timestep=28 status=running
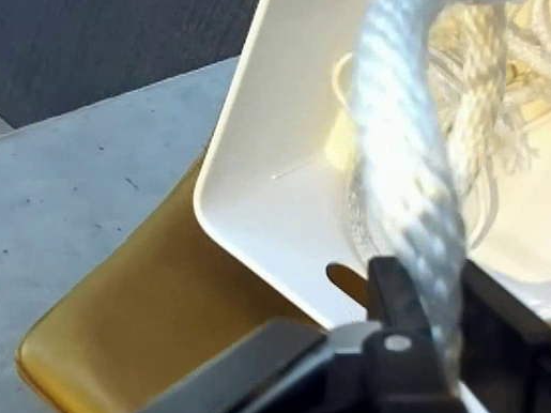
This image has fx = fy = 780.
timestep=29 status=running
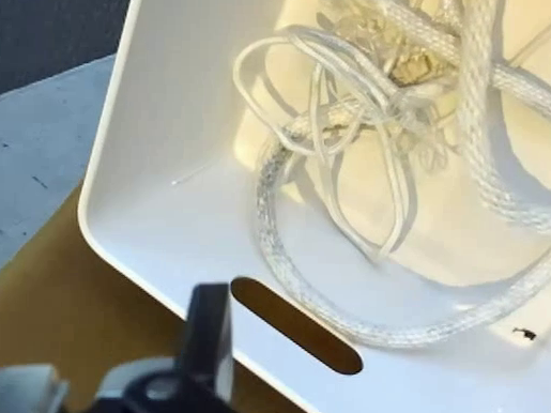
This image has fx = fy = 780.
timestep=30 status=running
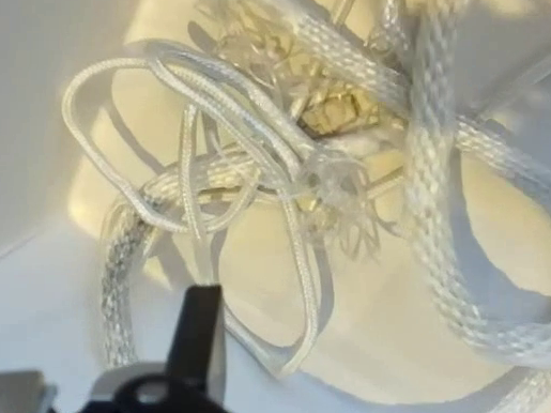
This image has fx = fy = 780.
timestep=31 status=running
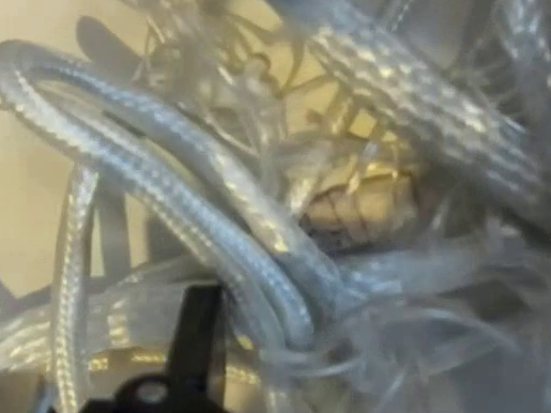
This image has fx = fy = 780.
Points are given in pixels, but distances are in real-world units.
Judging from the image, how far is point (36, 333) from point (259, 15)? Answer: 88 millimeters
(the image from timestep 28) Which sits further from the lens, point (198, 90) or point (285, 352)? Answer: point (198, 90)
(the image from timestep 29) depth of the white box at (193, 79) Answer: 509 millimeters
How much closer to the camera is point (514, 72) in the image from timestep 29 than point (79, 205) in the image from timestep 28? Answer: 378 millimeters
